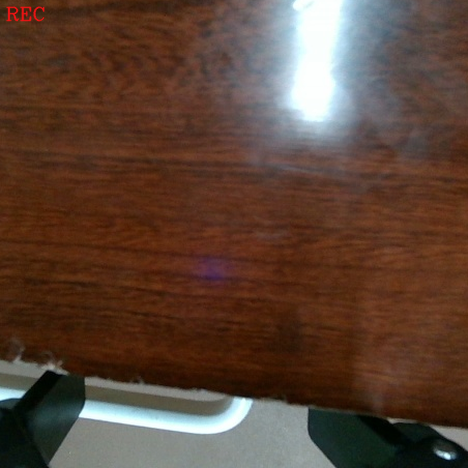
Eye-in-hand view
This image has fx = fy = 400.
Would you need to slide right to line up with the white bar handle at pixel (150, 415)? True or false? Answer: False.
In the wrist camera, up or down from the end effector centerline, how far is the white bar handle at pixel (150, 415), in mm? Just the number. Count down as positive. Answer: +9
